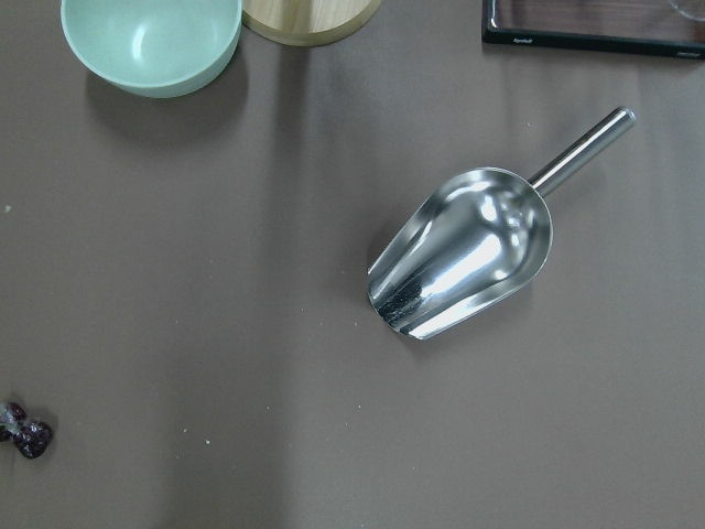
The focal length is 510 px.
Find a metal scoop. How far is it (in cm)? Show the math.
Location: (474, 245)
Endpoints: (480, 167), (538, 271)
Size in pixels = sqrt((538 - 480)^2 + (271 - 167)^2) = 119 px
True size ≈ 8.9 cm
Depth = focal length * true size / size in pixels = 510 * 8.9 / 119 = 38.1 cm
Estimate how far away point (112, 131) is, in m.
0.424
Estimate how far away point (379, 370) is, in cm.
39.9
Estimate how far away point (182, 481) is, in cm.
38.1
